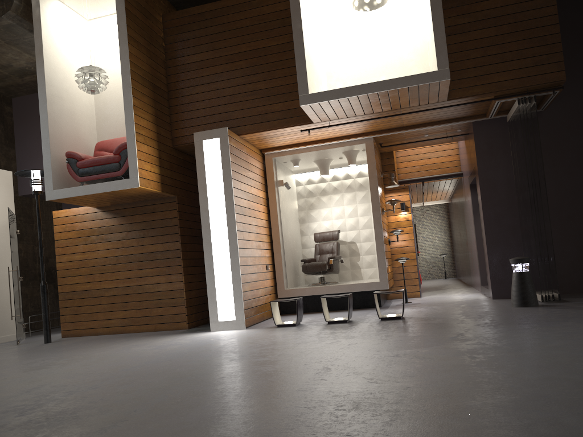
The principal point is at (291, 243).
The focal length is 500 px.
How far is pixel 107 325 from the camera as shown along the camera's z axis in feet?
28.5

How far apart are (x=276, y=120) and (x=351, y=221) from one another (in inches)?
132

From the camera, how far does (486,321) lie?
595 cm

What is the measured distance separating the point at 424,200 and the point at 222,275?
9228 millimetres

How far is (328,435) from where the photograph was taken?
2473 millimetres

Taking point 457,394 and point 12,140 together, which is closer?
point 457,394

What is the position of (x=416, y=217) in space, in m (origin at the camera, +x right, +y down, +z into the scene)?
(4.46, -0.95, 17.98)

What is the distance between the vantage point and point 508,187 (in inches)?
333

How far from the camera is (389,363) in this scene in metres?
4.06

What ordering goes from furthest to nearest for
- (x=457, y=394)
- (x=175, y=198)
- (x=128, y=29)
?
(x=175, y=198)
(x=128, y=29)
(x=457, y=394)

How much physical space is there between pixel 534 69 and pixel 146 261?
6641mm

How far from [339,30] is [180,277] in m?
4.98

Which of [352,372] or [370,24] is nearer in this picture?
[352,372]

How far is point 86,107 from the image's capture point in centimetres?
868

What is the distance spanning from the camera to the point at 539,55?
7086 millimetres

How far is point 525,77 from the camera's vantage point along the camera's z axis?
712cm

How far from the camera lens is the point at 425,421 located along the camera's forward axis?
8.36 feet

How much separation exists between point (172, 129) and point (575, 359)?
22.7ft

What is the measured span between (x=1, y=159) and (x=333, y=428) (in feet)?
34.1

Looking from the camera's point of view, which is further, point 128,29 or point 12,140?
point 12,140

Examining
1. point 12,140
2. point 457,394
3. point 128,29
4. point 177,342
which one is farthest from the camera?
point 12,140

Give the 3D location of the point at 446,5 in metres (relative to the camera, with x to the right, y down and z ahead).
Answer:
(2.28, -3.50, 7.41)

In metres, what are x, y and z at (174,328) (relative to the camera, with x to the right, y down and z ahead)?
(-1.94, 1.40, 8.38)
